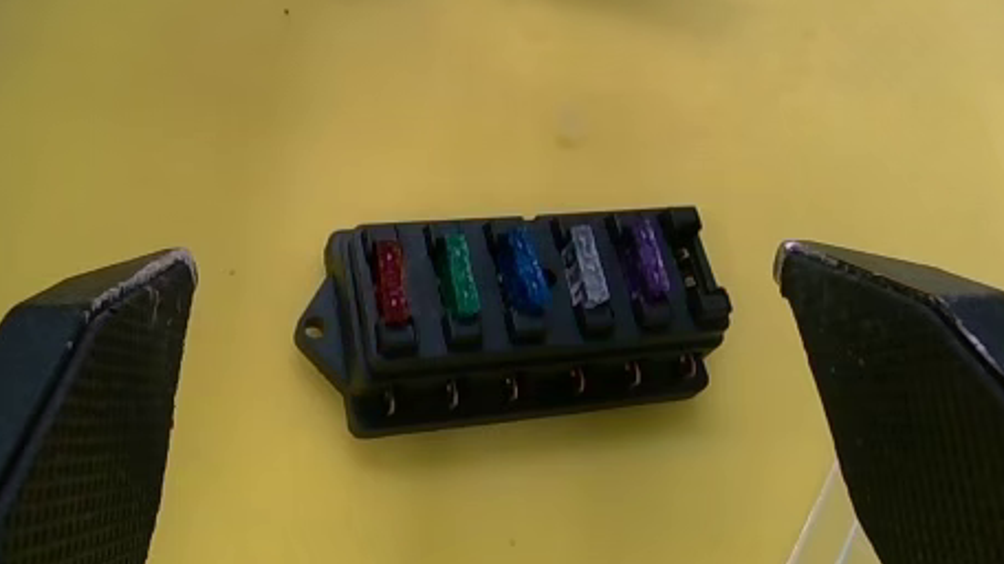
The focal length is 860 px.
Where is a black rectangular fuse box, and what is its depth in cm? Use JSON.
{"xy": [439, 324], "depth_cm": 19.0}
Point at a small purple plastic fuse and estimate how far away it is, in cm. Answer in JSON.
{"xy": [644, 258], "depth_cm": 20.3}
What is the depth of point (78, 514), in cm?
6.7
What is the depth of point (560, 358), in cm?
19.4
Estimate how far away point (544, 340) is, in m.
0.193
